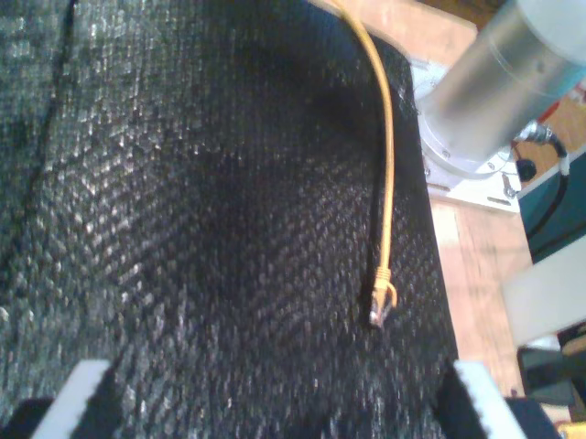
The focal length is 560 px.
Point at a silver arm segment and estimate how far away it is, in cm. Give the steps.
Location: (494, 82)
Edges: (476, 38), (541, 113)
Size in the image = √((541 − 476)² + (113 − 38)²) = 99 px
Actual size ≈ 9.4 cm
Distance = focal length × actual size / size in the image = 560 × 9.4 / 99 = 53.2 cm
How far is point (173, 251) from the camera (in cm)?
32.7
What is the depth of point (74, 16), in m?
0.386
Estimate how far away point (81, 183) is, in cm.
32.6
